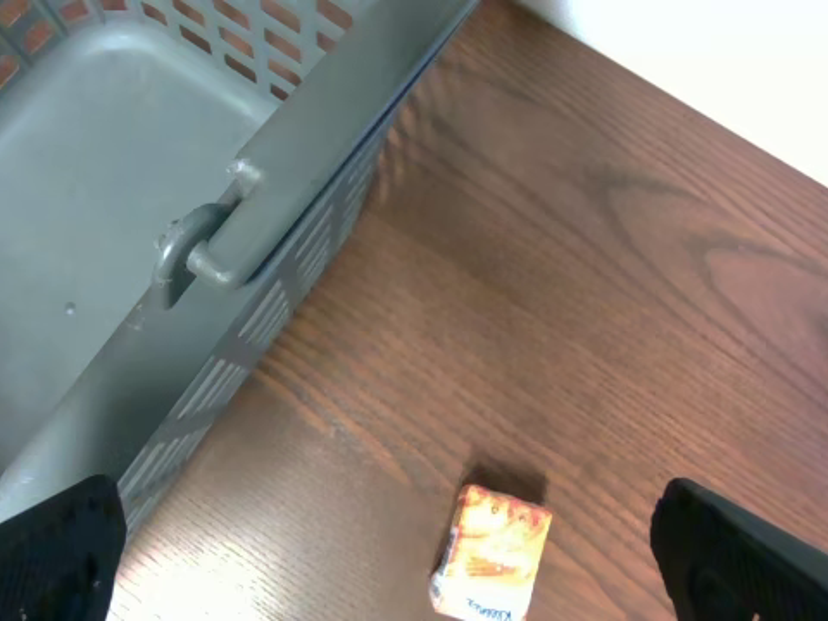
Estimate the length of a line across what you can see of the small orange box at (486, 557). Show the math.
Physical span ≈ 5.5 cm
Opposite edges: (446, 546), (537, 573)
Span in pixels = √((537 - 446)² + (573 - 546)²) = 95 px
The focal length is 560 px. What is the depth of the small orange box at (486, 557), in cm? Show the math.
Depth = focal length × physical span / span in pixels = 560 × 5.5 / 95 = 32.4 cm
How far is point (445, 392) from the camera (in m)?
0.373
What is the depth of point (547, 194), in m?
0.406
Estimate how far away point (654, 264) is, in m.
0.400
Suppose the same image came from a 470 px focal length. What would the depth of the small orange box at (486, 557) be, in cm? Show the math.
Depth = focal length × physical span / span in pixels = 470 × 5.5 / 95 = 27.2 cm
